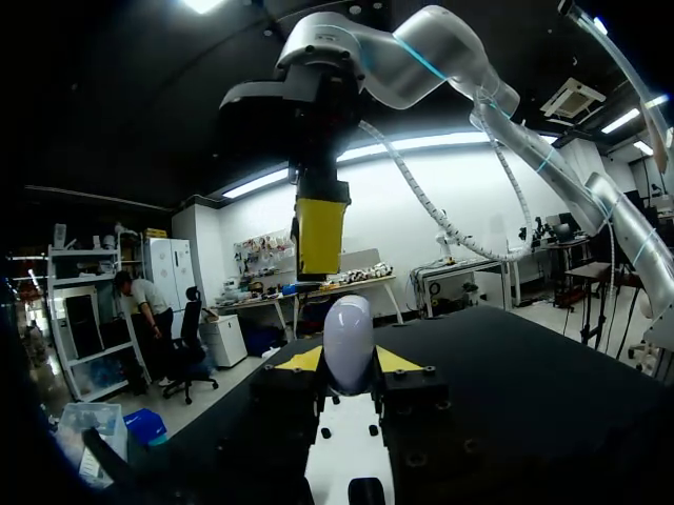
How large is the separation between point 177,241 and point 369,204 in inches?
118.25

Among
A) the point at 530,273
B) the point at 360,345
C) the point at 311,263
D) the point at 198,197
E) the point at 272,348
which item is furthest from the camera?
the point at 198,197

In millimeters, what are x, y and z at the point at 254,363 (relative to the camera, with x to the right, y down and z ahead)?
(-1201, 1207, 2340)

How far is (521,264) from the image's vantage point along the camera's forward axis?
2674 mm

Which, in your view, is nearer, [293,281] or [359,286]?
[359,286]

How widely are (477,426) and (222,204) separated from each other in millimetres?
4443

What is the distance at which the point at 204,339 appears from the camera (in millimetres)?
2197

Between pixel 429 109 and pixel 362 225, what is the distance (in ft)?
6.905

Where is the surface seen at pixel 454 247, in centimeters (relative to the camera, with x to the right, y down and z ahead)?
(134.8, -22.7, 272.7)

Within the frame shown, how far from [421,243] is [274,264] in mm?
2205

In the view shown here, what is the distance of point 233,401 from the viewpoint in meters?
0.327

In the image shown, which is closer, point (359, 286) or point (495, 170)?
point (359, 286)

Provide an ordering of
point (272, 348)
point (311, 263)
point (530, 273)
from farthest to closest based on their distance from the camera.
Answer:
point (530, 273) > point (272, 348) > point (311, 263)

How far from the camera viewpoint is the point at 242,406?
0.311 meters

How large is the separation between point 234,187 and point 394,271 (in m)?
2.673

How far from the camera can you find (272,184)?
11.106 feet

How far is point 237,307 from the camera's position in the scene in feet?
8.811

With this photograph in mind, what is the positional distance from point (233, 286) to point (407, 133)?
11.684 ft

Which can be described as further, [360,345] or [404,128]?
[404,128]

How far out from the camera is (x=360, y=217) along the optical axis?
3.114 metres

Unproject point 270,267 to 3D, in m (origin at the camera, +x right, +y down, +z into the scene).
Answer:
(-1.286, 0.045, 3.311)

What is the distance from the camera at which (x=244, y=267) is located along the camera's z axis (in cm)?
340.3

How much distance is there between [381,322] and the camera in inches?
117.61
